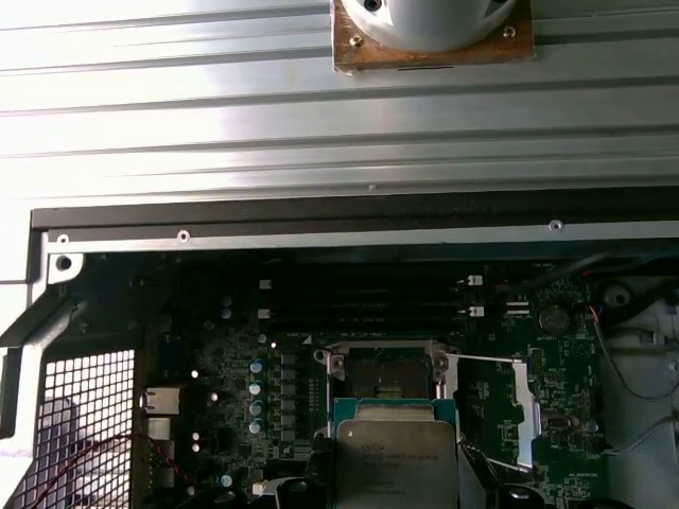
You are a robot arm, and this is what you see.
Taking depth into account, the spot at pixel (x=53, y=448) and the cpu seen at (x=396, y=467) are 169 millimeters apart.
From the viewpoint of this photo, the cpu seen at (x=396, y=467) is 144 millimeters away.
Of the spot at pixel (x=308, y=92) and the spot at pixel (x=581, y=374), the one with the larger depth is the spot at pixel (x=308, y=92).
